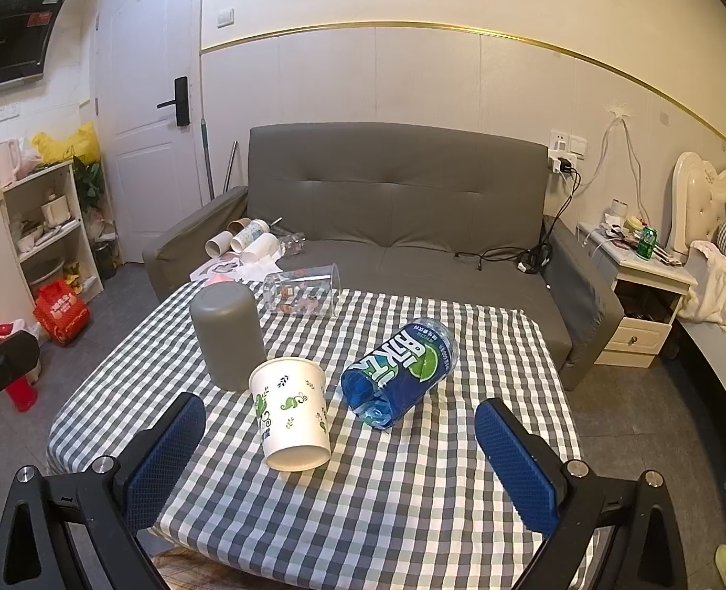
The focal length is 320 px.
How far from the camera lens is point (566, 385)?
2.579 feet

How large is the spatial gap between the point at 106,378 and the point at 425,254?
3.298 ft

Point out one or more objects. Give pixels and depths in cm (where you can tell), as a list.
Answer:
- clear glass [303, 295]
- blue cup [400, 366]: 27.0 cm
- grey sofa [395, 224]: 115.2 cm

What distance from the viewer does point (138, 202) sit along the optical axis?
149.7 cm

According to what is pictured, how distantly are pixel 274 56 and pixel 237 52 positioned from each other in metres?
0.189

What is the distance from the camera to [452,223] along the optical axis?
3.629 ft

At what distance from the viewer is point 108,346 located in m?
1.068

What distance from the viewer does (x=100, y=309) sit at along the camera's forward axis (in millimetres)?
1304

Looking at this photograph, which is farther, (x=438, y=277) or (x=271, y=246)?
(x=271, y=246)

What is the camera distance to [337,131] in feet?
3.551

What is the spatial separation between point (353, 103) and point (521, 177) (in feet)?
2.226

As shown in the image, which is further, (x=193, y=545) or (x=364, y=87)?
(x=364, y=87)

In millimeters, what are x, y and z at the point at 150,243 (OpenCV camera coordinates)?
(-682, -174, 874)

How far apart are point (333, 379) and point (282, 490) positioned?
0.139m

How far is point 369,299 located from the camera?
0.477 m

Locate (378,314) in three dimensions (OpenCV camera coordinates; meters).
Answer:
(0.022, 0.027, 0.449)

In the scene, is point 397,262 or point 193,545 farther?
point 397,262

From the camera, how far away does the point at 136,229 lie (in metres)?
1.597
